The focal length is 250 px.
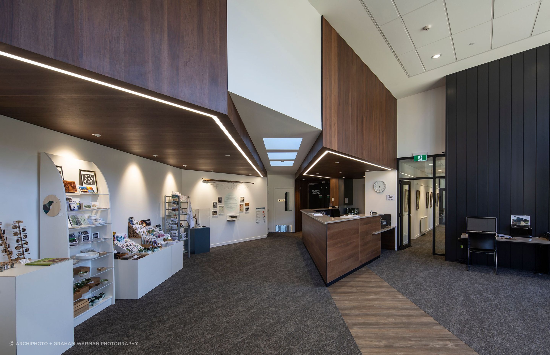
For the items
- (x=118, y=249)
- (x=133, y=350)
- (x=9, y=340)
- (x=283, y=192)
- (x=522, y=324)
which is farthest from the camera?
(x=283, y=192)

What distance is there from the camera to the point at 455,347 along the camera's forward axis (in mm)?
2820

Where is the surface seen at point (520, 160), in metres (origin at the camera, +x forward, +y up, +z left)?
(5.95, 0.41, -5.88)

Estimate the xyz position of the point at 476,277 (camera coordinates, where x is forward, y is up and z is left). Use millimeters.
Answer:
(5367, -2165, -4357)

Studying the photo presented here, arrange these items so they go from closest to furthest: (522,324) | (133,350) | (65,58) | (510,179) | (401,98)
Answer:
1. (65,58)
2. (133,350)
3. (522,324)
4. (510,179)
5. (401,98)

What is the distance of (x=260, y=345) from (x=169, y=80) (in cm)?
304

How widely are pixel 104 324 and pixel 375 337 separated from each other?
3.59 m

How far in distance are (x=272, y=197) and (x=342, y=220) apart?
7.34 meters

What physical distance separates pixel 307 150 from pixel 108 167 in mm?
4409

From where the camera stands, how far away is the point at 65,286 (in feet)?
9.43

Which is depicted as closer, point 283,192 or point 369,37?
point 369,37

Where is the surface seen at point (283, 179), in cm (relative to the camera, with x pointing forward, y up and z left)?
(1260, -9, -44)

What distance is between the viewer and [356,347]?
282 centimetres

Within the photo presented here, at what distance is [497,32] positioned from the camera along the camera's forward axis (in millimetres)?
5230

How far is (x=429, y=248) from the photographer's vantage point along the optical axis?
8211 millimetres

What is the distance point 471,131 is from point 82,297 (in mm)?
9044

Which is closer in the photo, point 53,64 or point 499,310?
point 53,64

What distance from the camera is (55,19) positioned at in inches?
72.1

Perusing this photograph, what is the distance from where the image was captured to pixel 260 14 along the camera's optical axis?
3.38 m

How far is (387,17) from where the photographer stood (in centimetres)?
470

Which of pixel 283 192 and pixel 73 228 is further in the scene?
pixel 283 192

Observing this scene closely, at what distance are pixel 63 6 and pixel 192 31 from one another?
3.53 feet

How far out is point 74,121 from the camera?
320 cm
